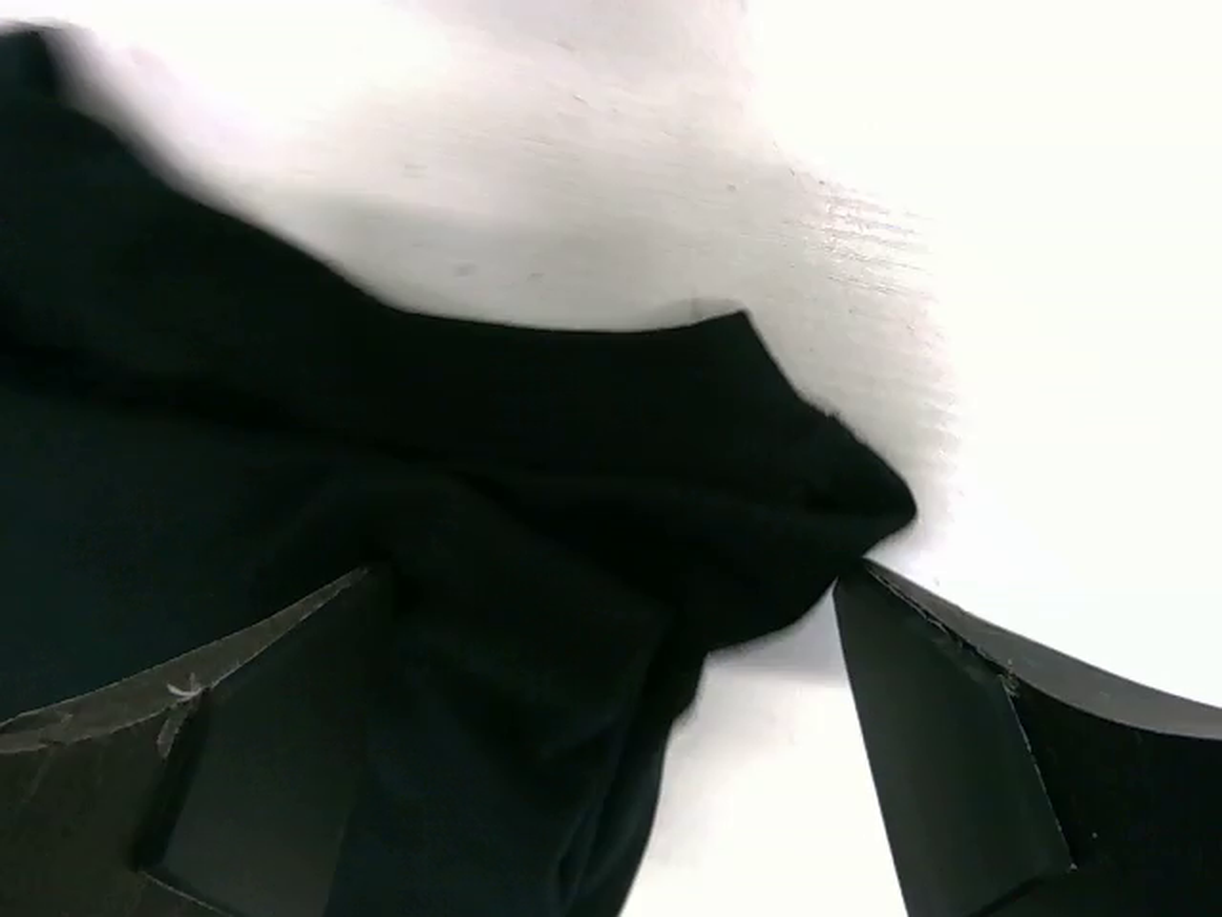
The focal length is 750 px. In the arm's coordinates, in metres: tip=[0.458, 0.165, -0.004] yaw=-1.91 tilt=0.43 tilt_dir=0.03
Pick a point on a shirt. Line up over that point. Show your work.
Shirt: at (573, 480)
Going straight down, the gripper lands at: (609, 564)
Error right in the image ~ -0.008 m
Error up in the image ~ 0.016 m
Image right, in the arm's axes = (cos(yaw), sin(yaw)) = (cos(-1.91), sin(-1.91)) = (-0.333, -0.943)
Image up, in the arm's axes = (-sin(yaw), cos(yaw)) = (0.943, -0.333)
Move = error right * image right + error up * image up = -0.008 * (-0.333, -0.943) + 0.016 * (0.943, -0.333) = (0.018, 0.002) m
New position = tip + move = (0.458, 0.165) + (0.018, 0.002) = (0.476, 0.167) m
Length of the move = sqrt(0.018**2 + 0.002**2) = 0.018 m
Already lined up (within 0.02 m)? 0.018 < 0.02, so yes
